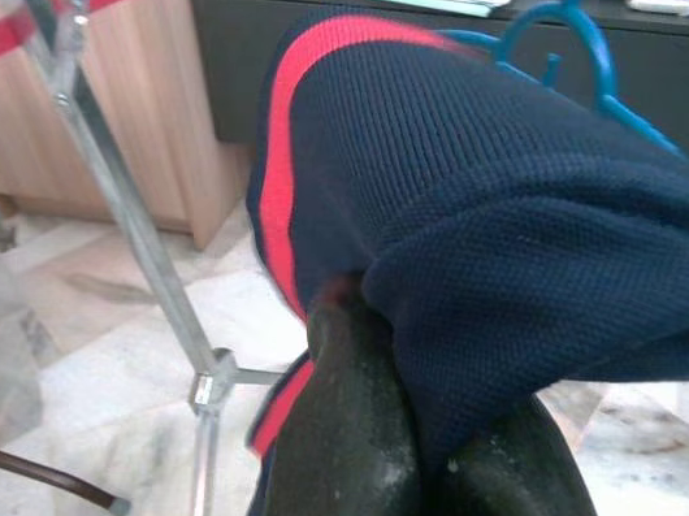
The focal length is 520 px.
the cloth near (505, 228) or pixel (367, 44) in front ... The cloth near (505, 228)
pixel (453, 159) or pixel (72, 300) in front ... Pixel (453, 159)
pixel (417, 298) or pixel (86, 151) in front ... Pixel (417, 298)
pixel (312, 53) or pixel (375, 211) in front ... Pixel (375, 211)
